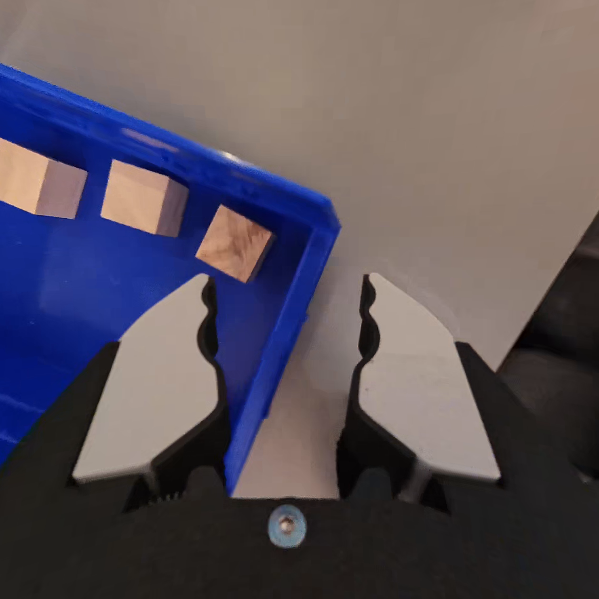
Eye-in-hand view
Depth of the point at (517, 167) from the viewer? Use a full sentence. The point at (517, 167) has a depth from the camera of 24 cm.
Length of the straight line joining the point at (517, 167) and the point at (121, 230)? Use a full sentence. The point at (121, 230) lies at a distance from the point at (517, 167) of about 30 cm.
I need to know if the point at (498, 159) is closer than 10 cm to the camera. no
